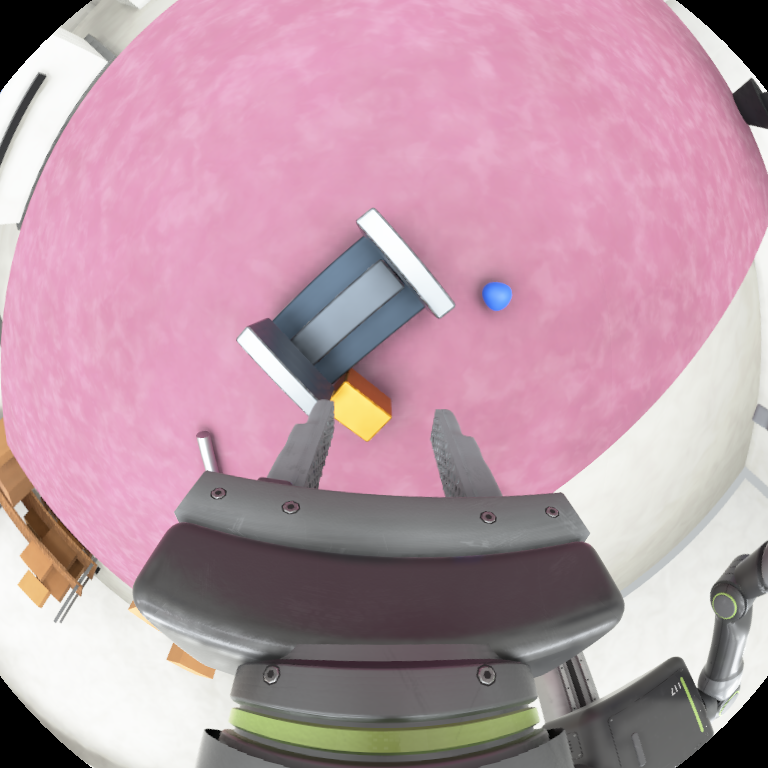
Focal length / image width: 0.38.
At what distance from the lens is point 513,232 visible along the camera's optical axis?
256mm

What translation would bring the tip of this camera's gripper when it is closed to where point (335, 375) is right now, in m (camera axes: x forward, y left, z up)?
(0.127, 0.049, 0.029)

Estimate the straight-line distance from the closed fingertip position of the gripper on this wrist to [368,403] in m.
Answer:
0.11

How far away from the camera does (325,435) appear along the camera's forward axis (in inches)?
5.28

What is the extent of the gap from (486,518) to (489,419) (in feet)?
0.94

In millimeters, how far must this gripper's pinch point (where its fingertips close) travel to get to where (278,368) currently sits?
105

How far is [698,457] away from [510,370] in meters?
3.13

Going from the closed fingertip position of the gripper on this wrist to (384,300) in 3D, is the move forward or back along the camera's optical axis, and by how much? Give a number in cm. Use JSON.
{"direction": "forward", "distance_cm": 9.3}

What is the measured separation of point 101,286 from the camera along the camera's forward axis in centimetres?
26.1

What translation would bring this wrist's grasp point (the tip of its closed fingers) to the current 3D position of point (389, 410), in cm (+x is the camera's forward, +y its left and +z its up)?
(12.7, -0.6, -0.6)

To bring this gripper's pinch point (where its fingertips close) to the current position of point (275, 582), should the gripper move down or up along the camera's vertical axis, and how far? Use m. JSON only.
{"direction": "down", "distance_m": 0.018}

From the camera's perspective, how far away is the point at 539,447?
35.1cm

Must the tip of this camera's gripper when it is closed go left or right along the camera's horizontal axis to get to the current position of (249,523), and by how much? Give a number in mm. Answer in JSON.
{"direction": "left", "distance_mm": 31}

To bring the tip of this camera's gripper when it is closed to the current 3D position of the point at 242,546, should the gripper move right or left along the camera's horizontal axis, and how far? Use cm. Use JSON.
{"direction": "left", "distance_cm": 3.0}

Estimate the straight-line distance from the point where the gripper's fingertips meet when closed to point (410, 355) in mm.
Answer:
154

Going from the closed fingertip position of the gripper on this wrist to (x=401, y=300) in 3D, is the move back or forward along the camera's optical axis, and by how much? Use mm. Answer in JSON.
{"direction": "forward", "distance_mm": 100}

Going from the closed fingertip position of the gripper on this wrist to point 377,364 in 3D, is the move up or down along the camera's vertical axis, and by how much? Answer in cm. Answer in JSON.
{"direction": "up", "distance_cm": 4.1}

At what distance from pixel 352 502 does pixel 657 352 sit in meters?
0.49

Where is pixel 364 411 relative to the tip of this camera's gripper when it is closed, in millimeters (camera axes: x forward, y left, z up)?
(116, 19, -6)

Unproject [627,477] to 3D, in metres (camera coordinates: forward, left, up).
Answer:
(1.492, -1.744, -0.670)
